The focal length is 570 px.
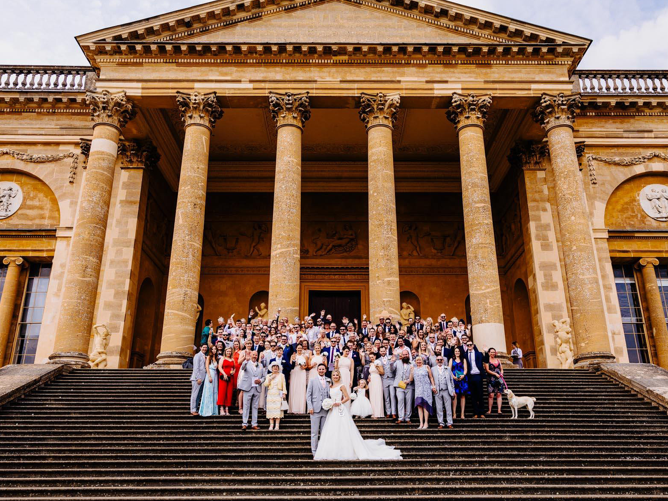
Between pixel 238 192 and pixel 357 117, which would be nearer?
pixel 357 117

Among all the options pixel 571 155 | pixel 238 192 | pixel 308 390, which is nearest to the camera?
pixel 308 390

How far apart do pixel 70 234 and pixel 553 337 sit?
17.1 meters

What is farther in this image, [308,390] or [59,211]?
[59,211]

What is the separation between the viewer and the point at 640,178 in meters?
21.5

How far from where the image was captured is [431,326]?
13610mm

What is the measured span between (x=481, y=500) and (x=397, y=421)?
3253 mm

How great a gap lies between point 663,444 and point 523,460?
9.47 ft

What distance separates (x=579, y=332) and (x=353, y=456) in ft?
32.3

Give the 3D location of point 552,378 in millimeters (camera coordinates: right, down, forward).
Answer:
(5264, 3081, 13863)

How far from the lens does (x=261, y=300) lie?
25.5 meters

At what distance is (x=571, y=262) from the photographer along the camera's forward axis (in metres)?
16.7

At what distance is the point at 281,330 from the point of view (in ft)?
41.2

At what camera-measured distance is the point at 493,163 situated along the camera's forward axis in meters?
24.4

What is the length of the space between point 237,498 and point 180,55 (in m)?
15.1

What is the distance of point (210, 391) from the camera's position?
10.9 meters

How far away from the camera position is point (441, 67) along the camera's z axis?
18.7m

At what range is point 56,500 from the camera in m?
7.67

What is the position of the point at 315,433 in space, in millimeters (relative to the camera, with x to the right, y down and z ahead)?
(-291, 2907, 9238)

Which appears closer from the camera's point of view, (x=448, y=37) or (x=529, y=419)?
(x=529, y=419)

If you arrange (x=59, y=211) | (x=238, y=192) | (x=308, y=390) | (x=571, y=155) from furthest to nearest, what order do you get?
(x=238, y=192)
(x=59, y=211)
(x=571, y=155)
(x=308, y=390)

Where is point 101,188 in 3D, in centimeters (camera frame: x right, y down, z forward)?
(-703, -187, 1743)

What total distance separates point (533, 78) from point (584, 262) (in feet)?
21.2
